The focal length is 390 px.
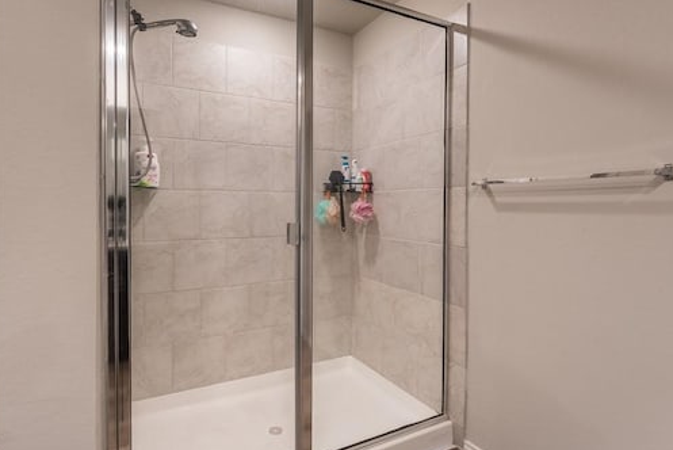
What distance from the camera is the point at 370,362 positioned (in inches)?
86.7

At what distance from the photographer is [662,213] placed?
1.19 m

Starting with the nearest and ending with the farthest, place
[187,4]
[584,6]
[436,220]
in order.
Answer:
1. [584,6]
2. [187,4]
3. [436,220]

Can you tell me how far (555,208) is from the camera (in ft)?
4.78

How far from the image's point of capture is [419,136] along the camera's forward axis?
1982 mm

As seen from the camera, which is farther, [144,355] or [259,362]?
[259,362]

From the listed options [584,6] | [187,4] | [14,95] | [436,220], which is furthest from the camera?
[436,220]

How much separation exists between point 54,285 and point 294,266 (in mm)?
850

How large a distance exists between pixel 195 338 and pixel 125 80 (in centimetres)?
133

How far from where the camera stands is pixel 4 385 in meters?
1.01

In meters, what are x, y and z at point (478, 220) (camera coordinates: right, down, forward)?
(0.62, -0.02, 1.77)

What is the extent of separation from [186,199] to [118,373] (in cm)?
87

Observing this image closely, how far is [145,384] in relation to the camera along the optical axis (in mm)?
1740

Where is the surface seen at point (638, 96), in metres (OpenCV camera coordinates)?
(0.90, -0.39, 1.23)

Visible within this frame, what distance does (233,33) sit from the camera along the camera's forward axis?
5.85 feet

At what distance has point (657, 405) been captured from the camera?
4.05 feet

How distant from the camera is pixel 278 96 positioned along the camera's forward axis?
1.73m

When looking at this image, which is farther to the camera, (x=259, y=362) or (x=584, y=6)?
(x=259, y=362)

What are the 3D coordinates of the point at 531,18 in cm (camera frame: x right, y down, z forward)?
(74, -79, 152)

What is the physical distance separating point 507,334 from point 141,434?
5.06 feet

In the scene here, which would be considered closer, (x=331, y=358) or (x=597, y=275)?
(x=597, y=275)

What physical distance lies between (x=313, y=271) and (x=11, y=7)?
129 centimetres

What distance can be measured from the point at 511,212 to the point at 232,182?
1247 mm
